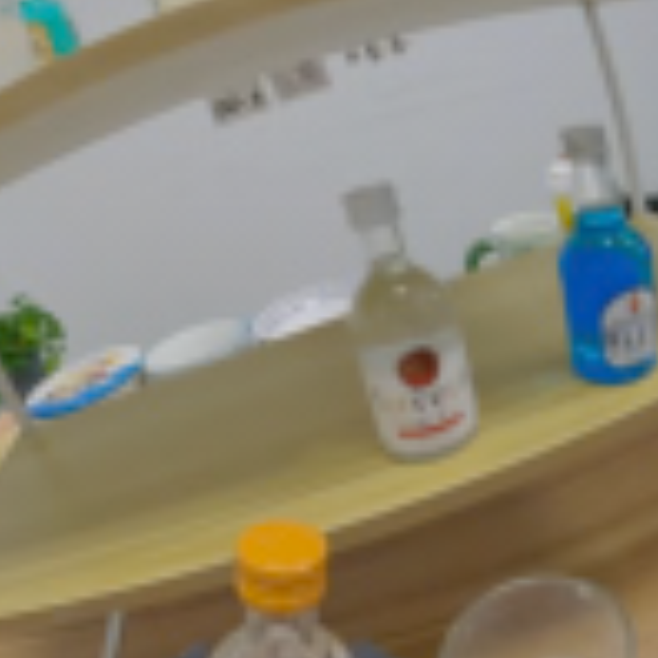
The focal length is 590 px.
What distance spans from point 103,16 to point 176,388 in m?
1.817

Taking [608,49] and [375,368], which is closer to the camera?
[375,368]

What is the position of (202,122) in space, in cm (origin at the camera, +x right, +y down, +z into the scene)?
(-40.5, -69.3, 181.9)

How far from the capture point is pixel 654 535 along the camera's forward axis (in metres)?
0.314

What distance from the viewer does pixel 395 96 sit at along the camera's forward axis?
188.9cm

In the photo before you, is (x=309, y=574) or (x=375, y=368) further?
(x=375, y=368)

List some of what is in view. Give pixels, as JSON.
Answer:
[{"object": "empty glass", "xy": [535, 641]}]

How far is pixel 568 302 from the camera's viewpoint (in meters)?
0.216

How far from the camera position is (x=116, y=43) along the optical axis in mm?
130

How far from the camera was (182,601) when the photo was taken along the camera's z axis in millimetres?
392

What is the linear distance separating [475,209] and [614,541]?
1.868 metres

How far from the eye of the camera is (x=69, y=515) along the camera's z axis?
0.247 m

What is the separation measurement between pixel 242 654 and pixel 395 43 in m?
2.042

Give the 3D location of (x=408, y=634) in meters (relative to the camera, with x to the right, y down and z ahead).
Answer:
(0.052, 0.182, 0.313)

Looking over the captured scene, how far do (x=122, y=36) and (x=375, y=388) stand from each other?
0.463ft

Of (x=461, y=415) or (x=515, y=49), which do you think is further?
(x=515, y=49)

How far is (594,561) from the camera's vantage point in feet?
1.038

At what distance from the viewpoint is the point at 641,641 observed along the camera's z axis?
25.0 centimetres
